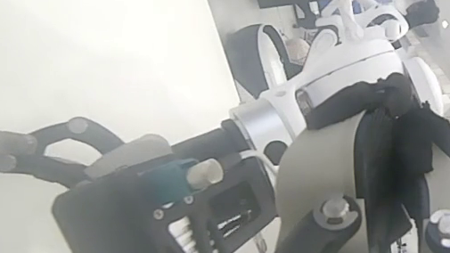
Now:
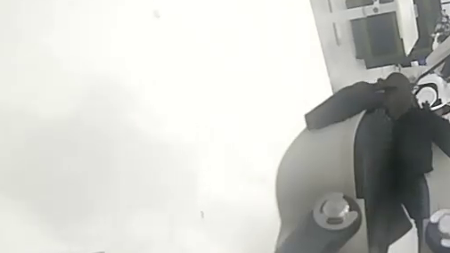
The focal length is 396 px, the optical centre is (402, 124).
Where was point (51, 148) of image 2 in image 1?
out of view
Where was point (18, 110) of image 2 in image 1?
out of view
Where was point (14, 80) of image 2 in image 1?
out of view
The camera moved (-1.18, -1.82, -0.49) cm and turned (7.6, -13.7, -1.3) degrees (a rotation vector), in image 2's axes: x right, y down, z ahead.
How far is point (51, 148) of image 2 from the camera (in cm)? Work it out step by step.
Same point in image 1: out of view, so can't triangulate
Estimated depth ≈ 27.7 cm
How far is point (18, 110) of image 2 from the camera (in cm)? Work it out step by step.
Same point in image 1: out of view, so can't triangulate
Estimated depth ≈ 26.0 cm
